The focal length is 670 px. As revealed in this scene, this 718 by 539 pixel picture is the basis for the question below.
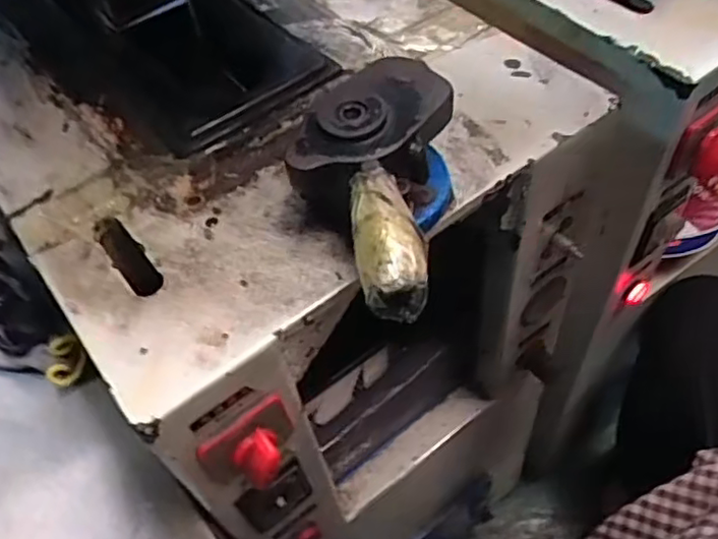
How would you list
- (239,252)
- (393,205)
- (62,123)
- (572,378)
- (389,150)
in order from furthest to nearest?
(572,378) > (62,123) > (239,252) > (389,150) > (393,205)

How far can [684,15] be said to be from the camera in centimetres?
54.9

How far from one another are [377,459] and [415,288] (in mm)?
460

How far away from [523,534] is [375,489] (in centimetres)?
56.3

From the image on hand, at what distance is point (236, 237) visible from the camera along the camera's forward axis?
0.445m

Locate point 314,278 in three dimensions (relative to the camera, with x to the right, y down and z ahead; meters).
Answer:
(-0.028, 0.005, 0.419)

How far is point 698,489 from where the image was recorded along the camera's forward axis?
0.664m

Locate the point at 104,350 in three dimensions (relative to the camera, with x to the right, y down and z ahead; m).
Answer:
(-0.153, 0.048, 0.400)

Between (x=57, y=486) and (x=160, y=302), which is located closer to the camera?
(x=160, y=302)

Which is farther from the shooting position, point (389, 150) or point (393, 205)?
point (389, 150)

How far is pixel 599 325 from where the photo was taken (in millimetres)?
803

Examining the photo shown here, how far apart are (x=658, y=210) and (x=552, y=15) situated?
210mm

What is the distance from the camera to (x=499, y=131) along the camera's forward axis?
0.486m

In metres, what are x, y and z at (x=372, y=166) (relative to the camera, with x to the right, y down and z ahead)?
(0.008, -0.058, 0.376)

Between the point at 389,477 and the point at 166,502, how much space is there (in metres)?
0.289

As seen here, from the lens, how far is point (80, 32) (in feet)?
1.948

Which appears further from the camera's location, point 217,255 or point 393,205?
point 217,255

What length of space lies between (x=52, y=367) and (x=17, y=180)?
159mm

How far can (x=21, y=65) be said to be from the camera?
23.22 inches

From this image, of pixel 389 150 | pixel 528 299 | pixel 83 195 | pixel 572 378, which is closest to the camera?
pixel 389 150

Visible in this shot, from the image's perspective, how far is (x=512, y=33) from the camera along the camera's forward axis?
561 millimetres

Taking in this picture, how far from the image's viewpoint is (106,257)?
445 millimetres

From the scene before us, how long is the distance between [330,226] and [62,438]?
0.924ft
